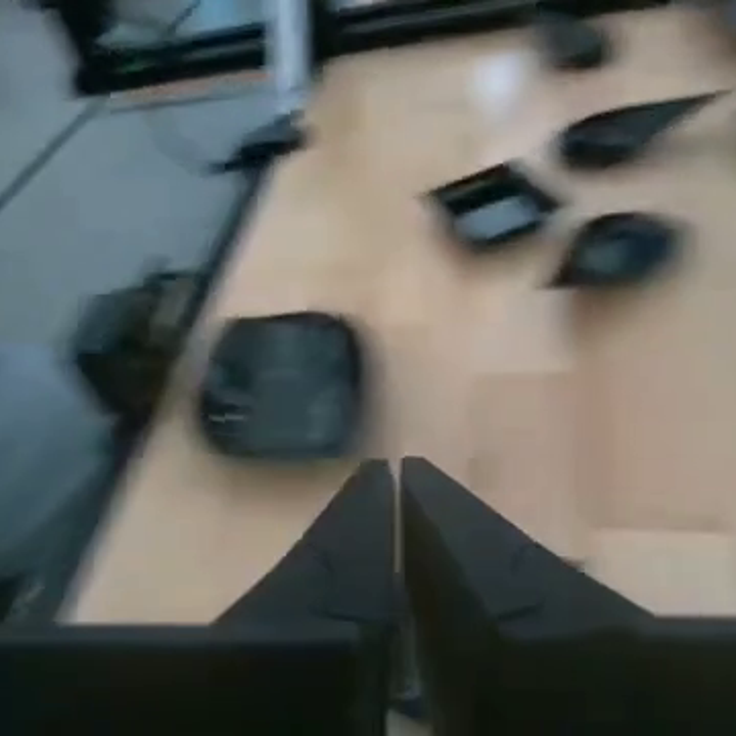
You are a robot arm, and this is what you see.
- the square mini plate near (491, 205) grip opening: 2.2 inches
